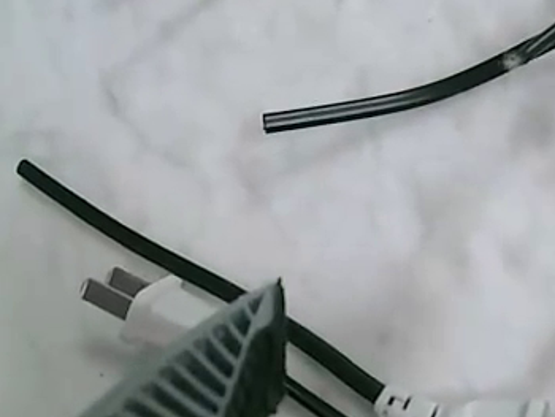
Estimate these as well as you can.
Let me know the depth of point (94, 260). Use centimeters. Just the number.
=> 21.1
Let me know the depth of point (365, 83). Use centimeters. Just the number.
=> 19.4
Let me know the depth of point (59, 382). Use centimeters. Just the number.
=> 20.7
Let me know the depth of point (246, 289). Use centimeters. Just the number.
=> 19.4
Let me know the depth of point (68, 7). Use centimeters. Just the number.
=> 23.4
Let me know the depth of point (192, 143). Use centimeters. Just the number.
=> 20.9
